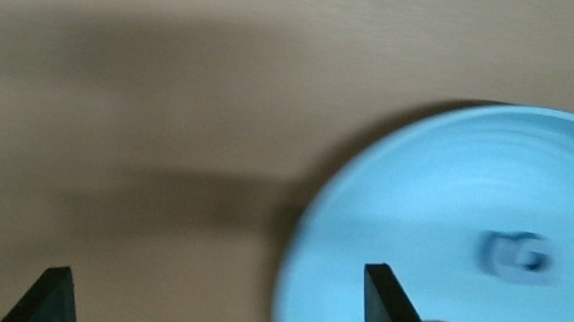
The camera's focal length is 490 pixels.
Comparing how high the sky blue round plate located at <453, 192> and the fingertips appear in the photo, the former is higher.
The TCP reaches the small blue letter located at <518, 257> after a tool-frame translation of 13.8 cm right, 2.6 cm down and 6.4 cm forward.
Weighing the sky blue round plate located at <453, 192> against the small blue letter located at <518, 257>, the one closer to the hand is the sky blue round plate.
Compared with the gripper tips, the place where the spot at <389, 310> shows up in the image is lower.
